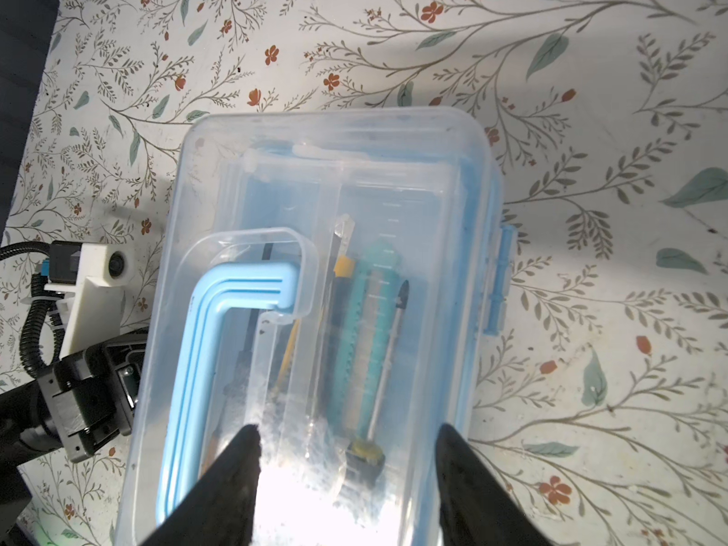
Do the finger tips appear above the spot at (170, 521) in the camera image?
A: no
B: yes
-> B
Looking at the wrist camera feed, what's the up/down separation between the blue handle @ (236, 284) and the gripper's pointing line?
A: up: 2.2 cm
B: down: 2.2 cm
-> A
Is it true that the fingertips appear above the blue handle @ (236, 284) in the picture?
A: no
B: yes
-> A
